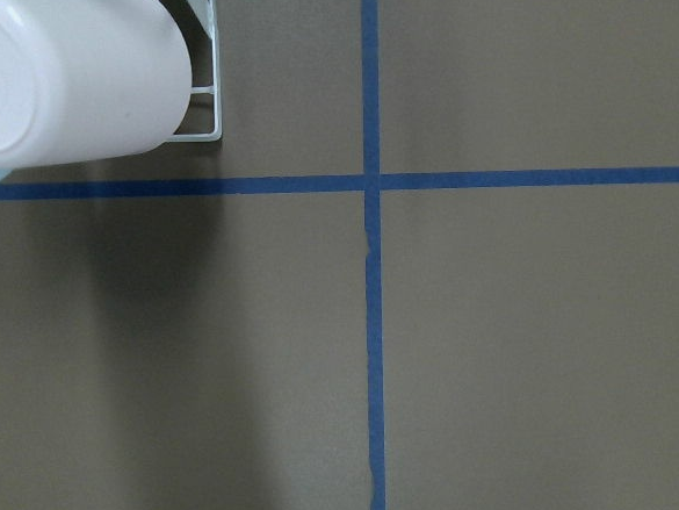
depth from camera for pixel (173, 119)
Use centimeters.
around 23.4 centimeters
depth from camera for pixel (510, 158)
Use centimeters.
around 33.2 centimeters
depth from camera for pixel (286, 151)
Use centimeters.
around 32.6 centimeters
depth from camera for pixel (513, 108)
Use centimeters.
around 33.1 centimeters
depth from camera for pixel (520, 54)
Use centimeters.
around 32.9 centimeters
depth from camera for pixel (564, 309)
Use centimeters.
around 33.9 centimeters
